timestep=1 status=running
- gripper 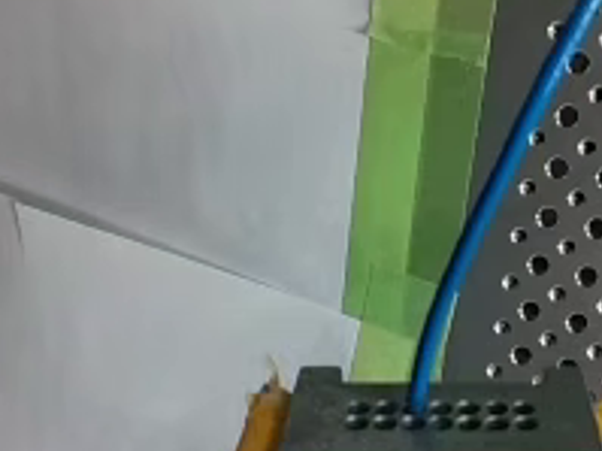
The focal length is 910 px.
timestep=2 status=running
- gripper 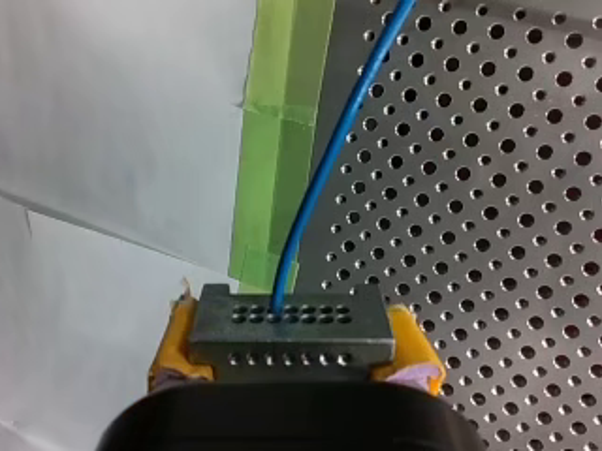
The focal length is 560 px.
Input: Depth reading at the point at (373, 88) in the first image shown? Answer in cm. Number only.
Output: 37.9
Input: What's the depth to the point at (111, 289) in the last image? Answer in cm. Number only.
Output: 45.4
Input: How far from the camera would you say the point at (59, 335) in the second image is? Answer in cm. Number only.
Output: 49.1
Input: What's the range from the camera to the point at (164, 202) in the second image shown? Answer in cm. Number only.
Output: 41.5
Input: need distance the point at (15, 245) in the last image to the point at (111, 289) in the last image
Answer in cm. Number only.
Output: 10.2
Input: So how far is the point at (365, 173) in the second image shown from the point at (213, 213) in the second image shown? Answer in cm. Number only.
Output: 11.4
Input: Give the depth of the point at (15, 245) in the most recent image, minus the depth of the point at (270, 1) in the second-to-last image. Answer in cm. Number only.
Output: 8.6
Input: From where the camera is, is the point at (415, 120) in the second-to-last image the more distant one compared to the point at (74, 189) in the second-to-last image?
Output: Nope
